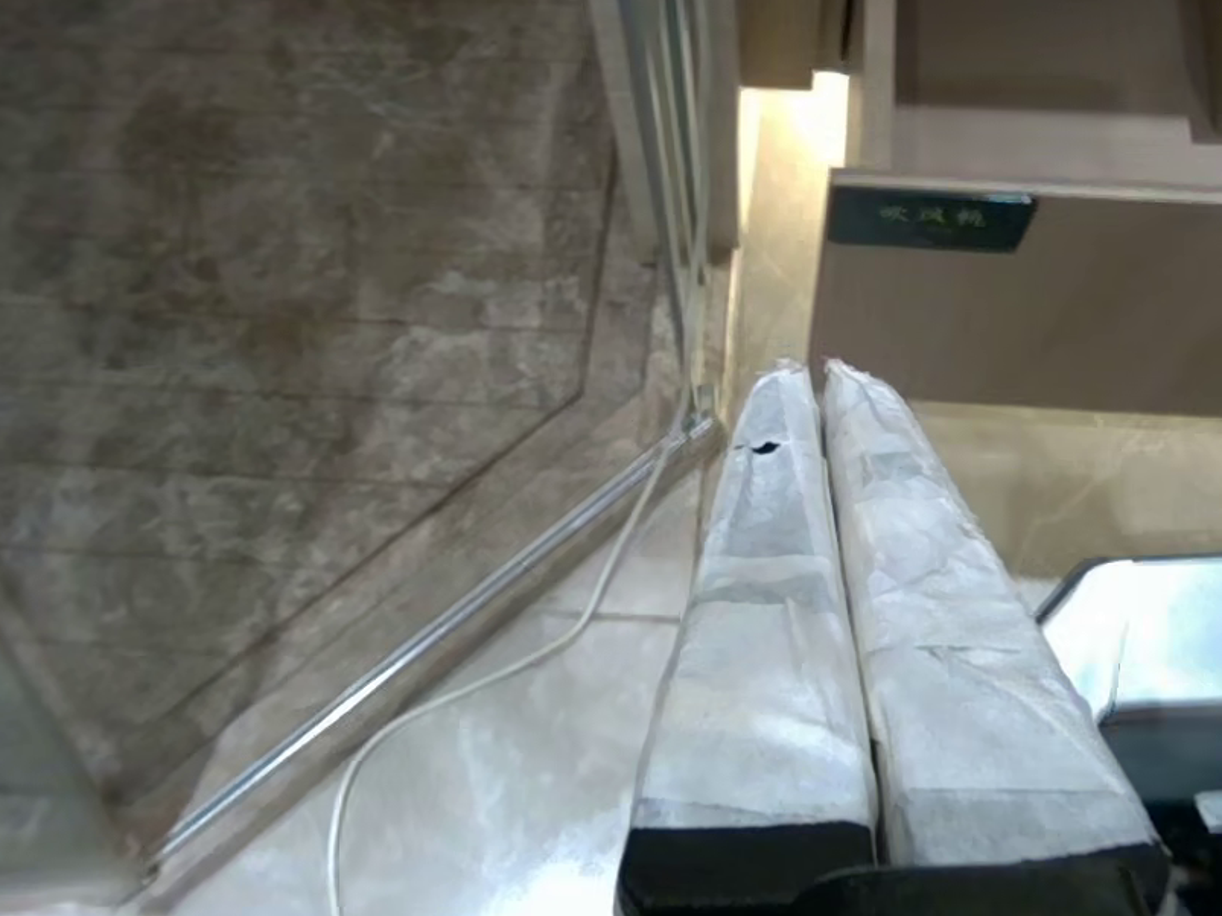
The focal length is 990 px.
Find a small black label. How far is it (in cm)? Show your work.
Pixel: (932, 218)
Endpoints: (827, 213), (1029, 224)
Span in pixels = √((1029 − 827)² + (224 − 213)²) = 202 px
Actual span ≈ 8.8 cm
Distance from the camera = focal length × actual span / span in pixels = 990 × 8.8 / 202 = 43.1 cm
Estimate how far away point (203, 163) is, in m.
0.859
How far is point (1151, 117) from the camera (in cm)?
64.5
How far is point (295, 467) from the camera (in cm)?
75.3
